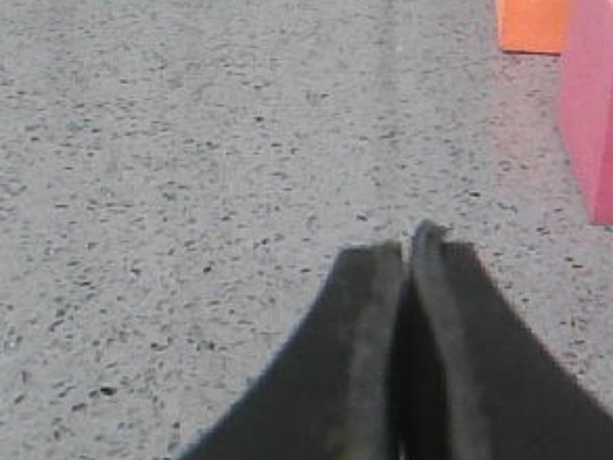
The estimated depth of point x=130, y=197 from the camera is 291 mm.
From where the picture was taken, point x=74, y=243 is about 274 mm away.
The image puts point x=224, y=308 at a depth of 250 mm.
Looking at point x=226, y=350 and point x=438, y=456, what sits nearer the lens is point x=438, y=456.
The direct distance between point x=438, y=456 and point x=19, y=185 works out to 229 mm.
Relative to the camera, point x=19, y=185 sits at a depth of 298 mm.
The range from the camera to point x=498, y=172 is 297 mm.
